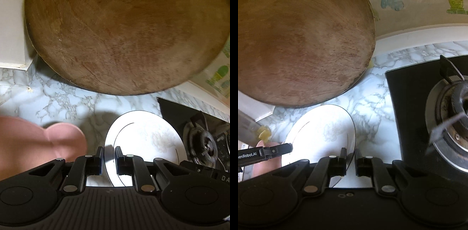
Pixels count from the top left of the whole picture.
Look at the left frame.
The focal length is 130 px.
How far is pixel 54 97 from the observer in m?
0.261

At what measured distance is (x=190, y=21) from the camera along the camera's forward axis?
15.2 centimetres

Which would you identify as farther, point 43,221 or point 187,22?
point 187,22

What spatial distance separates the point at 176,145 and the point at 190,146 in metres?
0.174

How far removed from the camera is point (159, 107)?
15.07 inches

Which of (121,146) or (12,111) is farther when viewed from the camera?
(12,111)

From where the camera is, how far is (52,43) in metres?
0.176

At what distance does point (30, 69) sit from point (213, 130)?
0.681 meters

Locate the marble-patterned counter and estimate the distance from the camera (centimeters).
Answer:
(61,101), 26.4 centimeters

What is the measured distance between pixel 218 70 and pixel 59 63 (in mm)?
584

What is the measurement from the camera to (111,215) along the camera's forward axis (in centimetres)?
4.2

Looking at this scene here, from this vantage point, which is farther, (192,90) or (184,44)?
(192,90)

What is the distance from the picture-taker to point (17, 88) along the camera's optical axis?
22.9cm

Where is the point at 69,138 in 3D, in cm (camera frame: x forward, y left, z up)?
(20.8, 7.5, -3.8)

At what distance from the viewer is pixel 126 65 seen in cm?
24.4

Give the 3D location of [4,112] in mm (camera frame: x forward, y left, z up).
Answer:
(196, 219, 8)

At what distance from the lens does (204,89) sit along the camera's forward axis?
510mm

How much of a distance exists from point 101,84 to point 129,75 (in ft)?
0.212
